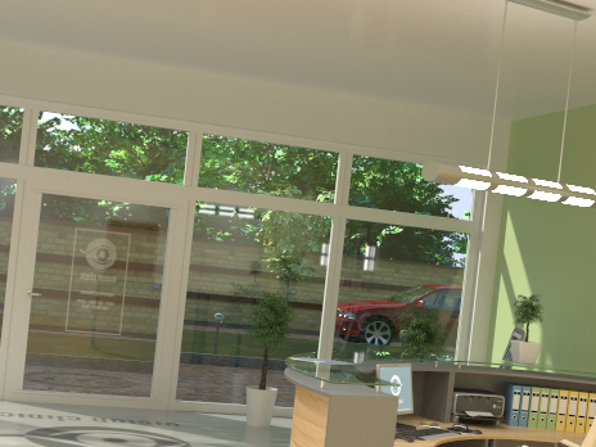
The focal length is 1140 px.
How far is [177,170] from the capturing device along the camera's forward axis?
1193 centimetres

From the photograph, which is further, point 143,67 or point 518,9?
point 143,67

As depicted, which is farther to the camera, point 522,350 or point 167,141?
point 167,141

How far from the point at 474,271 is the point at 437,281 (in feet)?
1.49

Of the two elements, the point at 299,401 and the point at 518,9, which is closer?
the point at 299,401

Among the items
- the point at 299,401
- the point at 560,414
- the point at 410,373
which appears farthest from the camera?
the point at 560,414

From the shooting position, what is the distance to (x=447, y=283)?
1268 cm

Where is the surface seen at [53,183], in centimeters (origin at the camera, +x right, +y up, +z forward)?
(-243, 40, 1160)

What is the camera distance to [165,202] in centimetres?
1188

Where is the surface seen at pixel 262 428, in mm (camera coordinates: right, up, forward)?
(-350, -2031, 11243)

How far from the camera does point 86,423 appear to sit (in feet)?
34.6

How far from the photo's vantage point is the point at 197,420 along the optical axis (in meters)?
11.3

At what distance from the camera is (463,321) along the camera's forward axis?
1271 centimetres

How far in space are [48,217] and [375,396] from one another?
677cm

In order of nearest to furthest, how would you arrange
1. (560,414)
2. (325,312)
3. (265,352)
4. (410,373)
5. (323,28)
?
(410,373)
(560,414)
(323,28)
(265,352)
(325,312)

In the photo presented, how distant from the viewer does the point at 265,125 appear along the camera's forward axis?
474 inches

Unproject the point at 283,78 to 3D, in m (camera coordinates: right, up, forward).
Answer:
(-0.14, 1.46, 11.66)

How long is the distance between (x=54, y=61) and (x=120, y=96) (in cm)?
71

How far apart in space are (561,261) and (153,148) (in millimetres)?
4309

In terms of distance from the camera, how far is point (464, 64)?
9.72m

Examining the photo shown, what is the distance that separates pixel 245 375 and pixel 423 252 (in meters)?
2.39

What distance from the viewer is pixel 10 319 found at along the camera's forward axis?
1149 cm

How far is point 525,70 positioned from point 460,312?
3868 mm
